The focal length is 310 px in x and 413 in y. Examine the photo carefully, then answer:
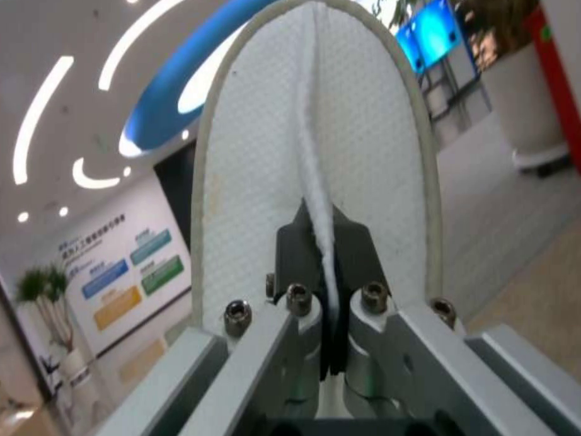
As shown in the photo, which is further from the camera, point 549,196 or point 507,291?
point 549,196

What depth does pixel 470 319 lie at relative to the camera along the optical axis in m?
0.979

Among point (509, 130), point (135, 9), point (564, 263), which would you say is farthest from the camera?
point (135, 9)

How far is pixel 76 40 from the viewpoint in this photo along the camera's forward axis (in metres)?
3.154

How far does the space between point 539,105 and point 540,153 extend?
0.185 metres

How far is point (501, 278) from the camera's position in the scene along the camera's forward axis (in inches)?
41.83

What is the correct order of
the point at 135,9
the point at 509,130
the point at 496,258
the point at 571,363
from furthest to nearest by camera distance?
the point at 135,9, the point at 509,130, the point at 496,258, the point at 571,363

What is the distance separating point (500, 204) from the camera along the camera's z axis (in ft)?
5.069

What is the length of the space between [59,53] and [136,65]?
77.4cm

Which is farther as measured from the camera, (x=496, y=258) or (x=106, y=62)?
(x=106, y=62)

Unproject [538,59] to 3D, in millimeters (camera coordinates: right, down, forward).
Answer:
(1057, -507, 1300)

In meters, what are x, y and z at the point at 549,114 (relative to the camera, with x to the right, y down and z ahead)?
(1.162, -0.348, 1.366)

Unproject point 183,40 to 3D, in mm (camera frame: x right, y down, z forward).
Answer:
(-1322, -1654, 3776)

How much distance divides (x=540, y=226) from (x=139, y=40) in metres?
3.891

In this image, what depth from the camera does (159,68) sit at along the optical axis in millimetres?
3917

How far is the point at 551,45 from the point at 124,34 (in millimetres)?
3720

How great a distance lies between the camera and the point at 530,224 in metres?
1.228

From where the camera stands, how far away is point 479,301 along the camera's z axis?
1.025 meters

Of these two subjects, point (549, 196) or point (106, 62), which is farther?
point (106, 62)

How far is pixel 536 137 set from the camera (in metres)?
1.454

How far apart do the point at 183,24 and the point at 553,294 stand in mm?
3889

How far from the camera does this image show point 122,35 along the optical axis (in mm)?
3353

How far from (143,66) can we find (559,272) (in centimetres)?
420.3
